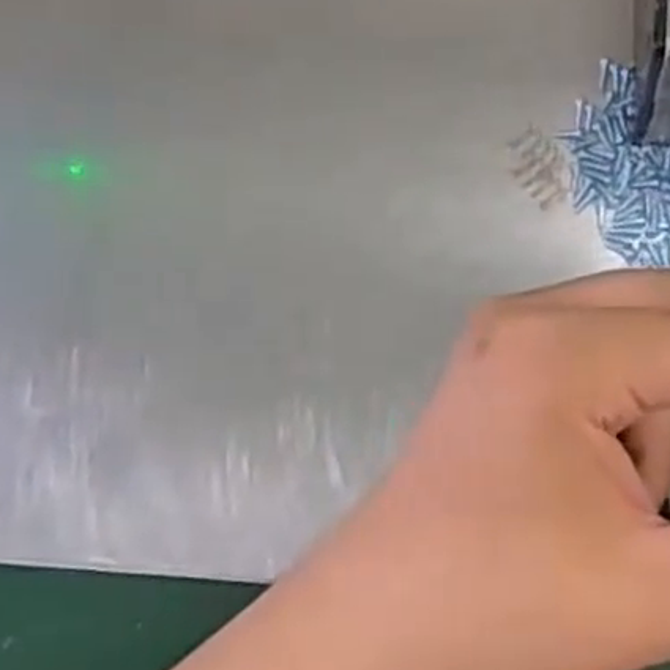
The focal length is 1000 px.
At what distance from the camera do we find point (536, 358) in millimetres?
217

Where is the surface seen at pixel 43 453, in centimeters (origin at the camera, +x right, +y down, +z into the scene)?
(-8.7, 3.4, 32.6)

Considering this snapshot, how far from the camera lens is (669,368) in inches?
8.46

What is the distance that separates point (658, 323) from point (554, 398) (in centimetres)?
2.9

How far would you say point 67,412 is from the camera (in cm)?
32.6

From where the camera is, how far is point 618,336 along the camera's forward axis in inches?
8.49

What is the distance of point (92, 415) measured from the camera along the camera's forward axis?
1.063ft

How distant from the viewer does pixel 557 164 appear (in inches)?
11.73

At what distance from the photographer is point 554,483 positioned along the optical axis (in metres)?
0.216

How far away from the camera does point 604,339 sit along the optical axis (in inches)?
8.49

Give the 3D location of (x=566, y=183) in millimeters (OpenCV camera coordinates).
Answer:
(71, -46, 297)

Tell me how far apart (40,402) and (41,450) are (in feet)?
0.047

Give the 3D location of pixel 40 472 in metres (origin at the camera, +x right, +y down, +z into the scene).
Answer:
(-0.087, 0.040, 0.325)

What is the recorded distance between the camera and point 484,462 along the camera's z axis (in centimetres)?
22.1

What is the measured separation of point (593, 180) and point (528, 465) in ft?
0.372
